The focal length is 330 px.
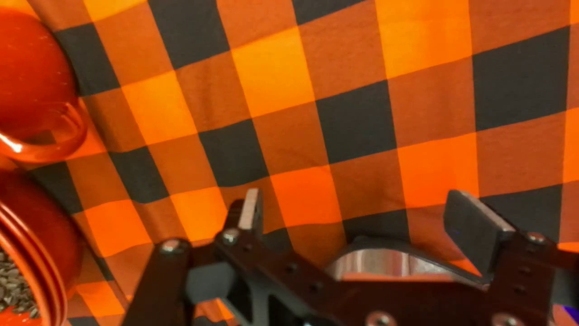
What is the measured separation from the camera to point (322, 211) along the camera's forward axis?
221mm

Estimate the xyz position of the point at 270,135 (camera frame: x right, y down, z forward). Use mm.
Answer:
(-12, -18, 207)

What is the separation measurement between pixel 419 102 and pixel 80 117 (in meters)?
0.212

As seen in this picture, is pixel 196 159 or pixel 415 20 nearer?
pixel 415 20

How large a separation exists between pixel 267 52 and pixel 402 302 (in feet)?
0.480

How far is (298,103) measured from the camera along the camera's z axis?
7.67 inches

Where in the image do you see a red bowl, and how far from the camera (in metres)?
(49, 230), 0.233 metres

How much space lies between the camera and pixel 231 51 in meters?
0.191

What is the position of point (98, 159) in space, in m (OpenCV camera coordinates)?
(-0.140, -0.003, 0.245)

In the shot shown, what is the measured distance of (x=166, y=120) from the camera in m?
0.220

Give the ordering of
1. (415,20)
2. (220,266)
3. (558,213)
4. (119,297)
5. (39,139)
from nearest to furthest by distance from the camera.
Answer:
1. (220,266)
2. (415,20)
3. (558,213)
4. (39,139)
5. (119,297)

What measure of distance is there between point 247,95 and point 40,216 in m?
0.170

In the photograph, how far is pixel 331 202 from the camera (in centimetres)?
21.7

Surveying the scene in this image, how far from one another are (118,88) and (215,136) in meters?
0.072

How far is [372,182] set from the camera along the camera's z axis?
0.204 meters

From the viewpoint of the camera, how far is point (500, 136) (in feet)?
0.578

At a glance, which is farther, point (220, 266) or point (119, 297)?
point (119, 297)

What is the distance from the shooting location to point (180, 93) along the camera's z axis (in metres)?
0.210
